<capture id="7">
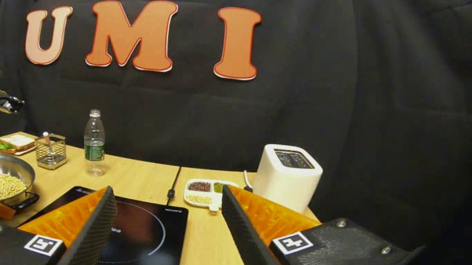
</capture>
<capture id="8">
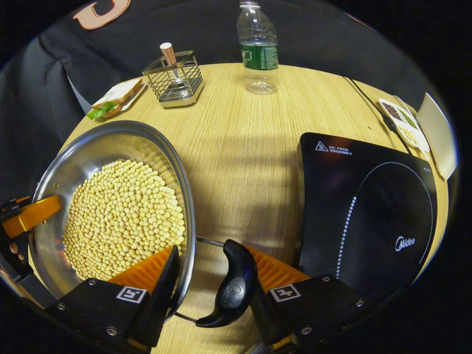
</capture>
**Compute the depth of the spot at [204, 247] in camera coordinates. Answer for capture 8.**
17.0 centimeters

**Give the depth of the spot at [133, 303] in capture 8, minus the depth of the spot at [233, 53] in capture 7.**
-61.1 centimeters

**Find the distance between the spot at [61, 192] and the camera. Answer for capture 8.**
15.3 centimeters

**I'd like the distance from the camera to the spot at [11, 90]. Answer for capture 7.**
59.2 centimeters

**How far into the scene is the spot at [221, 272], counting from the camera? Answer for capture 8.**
15.6 centimeters

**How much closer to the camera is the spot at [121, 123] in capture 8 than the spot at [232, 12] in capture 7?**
46.5 centimeters

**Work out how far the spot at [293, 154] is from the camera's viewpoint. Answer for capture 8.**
22.4 centimeters

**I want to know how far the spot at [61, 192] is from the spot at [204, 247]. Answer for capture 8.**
23.6 centimeters

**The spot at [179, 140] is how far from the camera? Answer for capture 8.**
24.7 centimeters

